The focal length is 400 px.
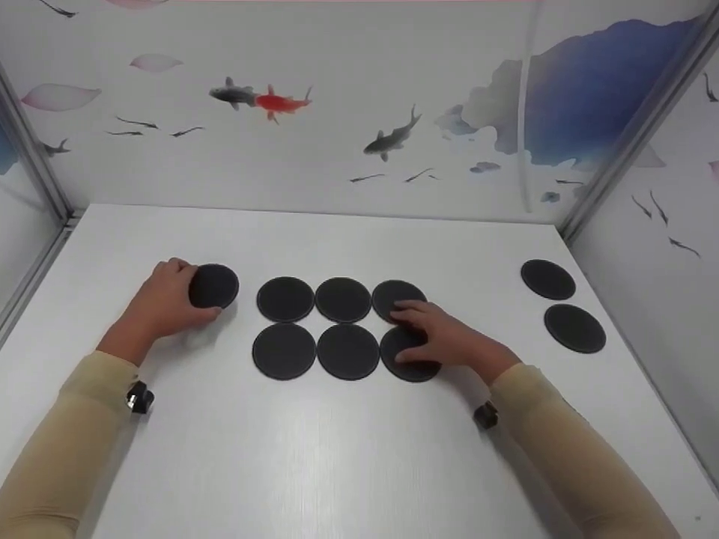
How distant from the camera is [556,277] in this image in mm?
889

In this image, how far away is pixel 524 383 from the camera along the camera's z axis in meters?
0.575

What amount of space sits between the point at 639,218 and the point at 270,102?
76.7 cm

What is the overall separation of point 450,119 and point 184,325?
63.3 centimetres

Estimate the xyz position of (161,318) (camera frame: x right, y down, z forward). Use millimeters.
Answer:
(-291, 71, 559)

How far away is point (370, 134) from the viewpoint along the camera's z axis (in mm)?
820

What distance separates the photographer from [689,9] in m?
0.722

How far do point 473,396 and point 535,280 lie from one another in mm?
328

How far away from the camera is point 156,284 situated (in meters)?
0.595

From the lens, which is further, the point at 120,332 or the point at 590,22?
the point at 590,22

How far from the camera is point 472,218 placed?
999 millimetres

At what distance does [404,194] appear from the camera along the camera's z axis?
3.066ft

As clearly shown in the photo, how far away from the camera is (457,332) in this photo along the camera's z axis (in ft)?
2.104

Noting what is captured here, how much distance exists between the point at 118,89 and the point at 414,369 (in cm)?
73.4

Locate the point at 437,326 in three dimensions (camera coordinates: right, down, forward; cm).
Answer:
(12.5, 9.3, 66.2)

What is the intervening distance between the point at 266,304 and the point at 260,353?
102 mm

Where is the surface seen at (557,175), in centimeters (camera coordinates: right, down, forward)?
(44.0, -21.1, 93.8)

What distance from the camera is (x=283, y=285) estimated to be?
0.777 metres

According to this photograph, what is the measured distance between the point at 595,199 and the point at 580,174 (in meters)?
0.067

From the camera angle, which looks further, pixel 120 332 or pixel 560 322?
pixel 560 322
